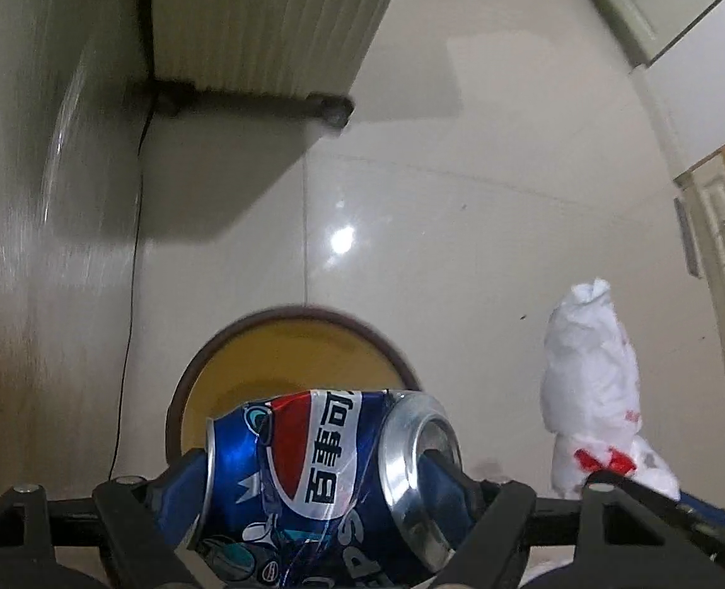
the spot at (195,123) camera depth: 76.2 cm
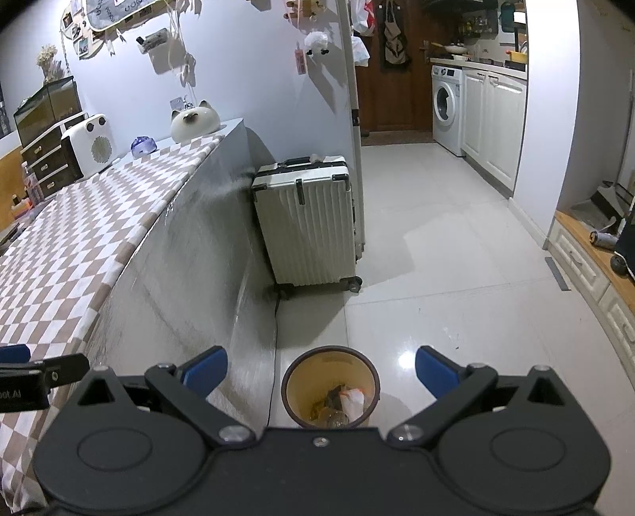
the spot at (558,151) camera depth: 103.3 cm
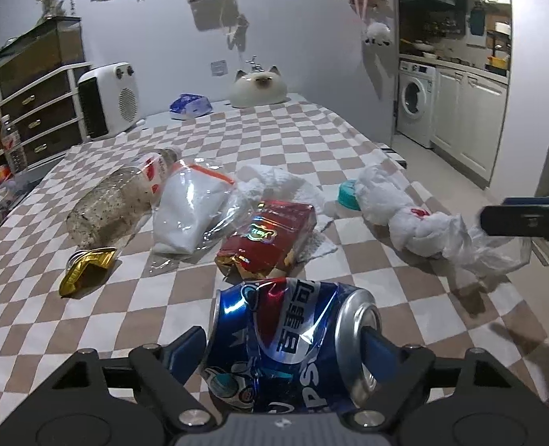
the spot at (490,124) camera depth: 162.3 cm
